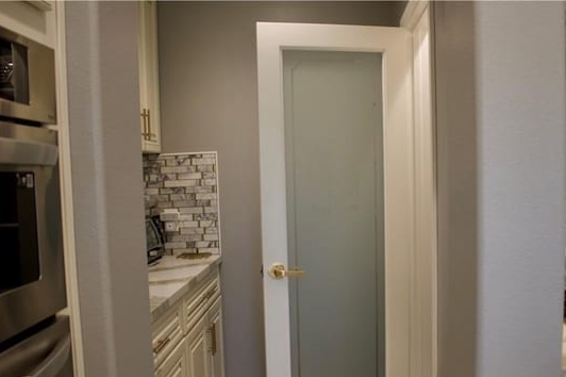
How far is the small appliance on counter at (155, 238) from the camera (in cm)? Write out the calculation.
Endpoints: (150, 217), (152, 264)
Actual size ≈ 26.0 cm
Apparent size = sqrt((152 - 150)^2 + (264 - 217)^2) = 47 px
Focal length ≈ 430 px
Distance from the camera = focal length * actual size / apparent size = 430 * 26.0 / 47 = 237.9 cm
